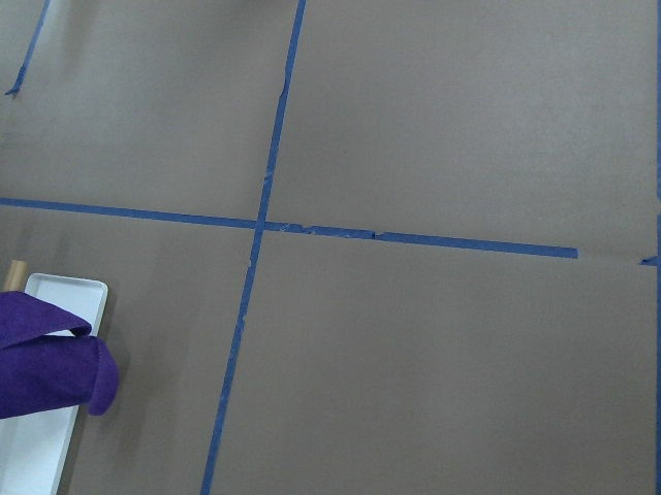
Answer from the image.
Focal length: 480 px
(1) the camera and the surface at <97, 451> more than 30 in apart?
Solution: nope
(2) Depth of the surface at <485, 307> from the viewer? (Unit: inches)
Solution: 18.0 in
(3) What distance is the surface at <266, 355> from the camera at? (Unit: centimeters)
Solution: 49.2 cm
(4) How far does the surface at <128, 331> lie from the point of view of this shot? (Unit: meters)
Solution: 0.534 m
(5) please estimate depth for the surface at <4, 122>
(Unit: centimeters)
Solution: 65.9 cm
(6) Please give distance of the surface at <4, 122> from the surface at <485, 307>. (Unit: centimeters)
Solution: 67.5 cm
